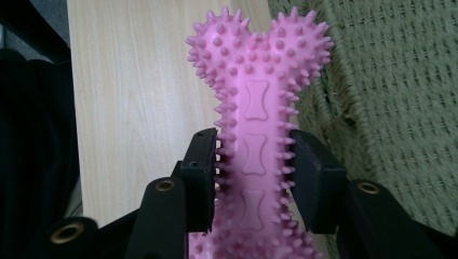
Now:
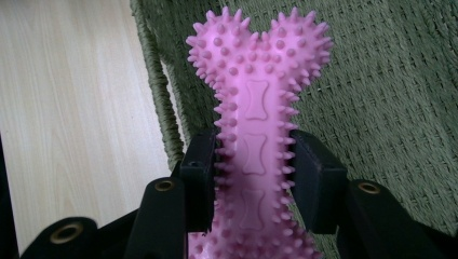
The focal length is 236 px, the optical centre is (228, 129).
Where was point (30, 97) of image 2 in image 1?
[109, 58]
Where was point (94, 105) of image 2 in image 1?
[178, 71]
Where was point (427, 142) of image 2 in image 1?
out of view
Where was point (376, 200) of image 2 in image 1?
on the gripper
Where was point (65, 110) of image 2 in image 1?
[145, 74]
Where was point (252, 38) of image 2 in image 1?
moved
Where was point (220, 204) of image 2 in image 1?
moved
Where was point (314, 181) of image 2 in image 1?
on the gripper
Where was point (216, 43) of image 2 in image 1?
moved
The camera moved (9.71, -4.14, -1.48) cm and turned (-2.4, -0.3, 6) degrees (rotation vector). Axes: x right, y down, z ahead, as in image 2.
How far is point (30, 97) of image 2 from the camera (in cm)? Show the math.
In image 1: (109, 58)
Lens distortion: small
Corrected for the turn = (109, 58) rotated by (2.4, 0.3, -6) degrees = (102, 60)
Parallax in x = 102 - 30 = 72 px
Pixels from centre = 102 - 228 = -126 px
Depth = (focal length · move right - pixels from centre · move ahead) / parallax = (236 · 9.71 - (-126) · (-1.48)) / 72 = (2291.56 - 186.48) / 72 = 2105.08 / 72 = 29.2 cm
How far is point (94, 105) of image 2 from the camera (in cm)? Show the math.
In image 1: (178, 71)
Lens distortion: small
Corrected for the turn = (178, 71) rotated by (2.4, 0.3, -6) degrees = (172, 66)
Parallax in x = 172 - 94 = 78 px
Pixels from centre = 172 - 228 = -56 px
Depth = (focal length · move right - pixels from centre · move ahead) / parallax = (236 · 9.71 - (-56) · (-1.48)) / 78 = (2291.56 - 82.88) / 78 = 2208.68 / 78 = 28.3 cm
